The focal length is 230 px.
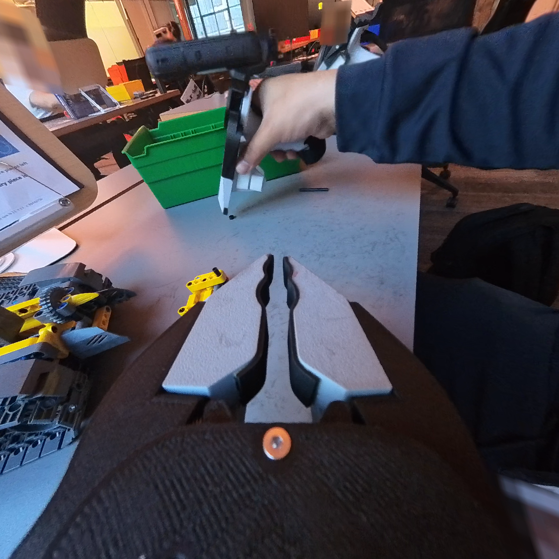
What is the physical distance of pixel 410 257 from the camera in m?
0.247

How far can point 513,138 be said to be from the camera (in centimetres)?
21.8

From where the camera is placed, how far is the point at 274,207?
37.2 centimetres

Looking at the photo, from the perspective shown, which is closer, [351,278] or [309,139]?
[351,278]

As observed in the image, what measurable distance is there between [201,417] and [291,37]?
159.4cm

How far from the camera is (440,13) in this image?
3.938ft

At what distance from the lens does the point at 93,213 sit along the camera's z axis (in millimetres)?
466

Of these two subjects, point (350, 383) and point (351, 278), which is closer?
point (350, 383)

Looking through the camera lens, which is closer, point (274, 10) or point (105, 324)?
point (105, 324)

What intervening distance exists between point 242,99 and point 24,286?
271mm

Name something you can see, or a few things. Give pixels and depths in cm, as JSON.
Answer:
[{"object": "small yellow brick assembly", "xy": [204, 287], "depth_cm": 22.7}, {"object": "pin", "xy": [232, 217], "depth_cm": 36.5}, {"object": "thin black rod", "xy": [313, 189], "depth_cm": 38.7}, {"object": "stand", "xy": [36, 181], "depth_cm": 31.3}, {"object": "green bin", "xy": [181, 163], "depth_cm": 38.2}]

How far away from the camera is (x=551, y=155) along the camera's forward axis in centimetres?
21.7

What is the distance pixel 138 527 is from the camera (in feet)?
0.129

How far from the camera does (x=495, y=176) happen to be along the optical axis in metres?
1.571

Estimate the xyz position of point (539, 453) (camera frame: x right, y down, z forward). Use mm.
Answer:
(211, 141, 190)

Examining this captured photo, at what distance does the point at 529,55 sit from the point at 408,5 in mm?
1686

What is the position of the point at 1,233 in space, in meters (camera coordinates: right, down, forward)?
(-0.320, -0.053, 0.270)

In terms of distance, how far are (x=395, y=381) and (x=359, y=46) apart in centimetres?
74.4
